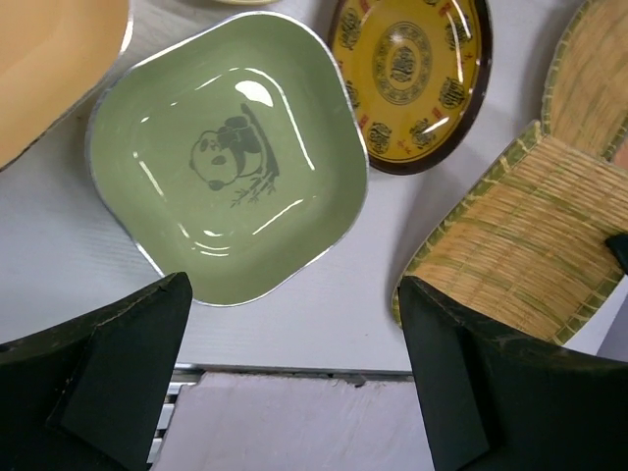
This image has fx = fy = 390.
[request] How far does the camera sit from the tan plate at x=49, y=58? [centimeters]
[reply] The tan plate at x=49, y=58 sits about 17.6cm away.
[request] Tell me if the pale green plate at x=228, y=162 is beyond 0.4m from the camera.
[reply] No
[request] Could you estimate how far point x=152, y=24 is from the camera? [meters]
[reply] Close to 0.195m.
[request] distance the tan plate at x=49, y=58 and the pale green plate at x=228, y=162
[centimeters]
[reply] It's about 10.0cm.
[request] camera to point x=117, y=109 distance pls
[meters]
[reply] Close to 0.196m.
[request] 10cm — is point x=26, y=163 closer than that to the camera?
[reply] No
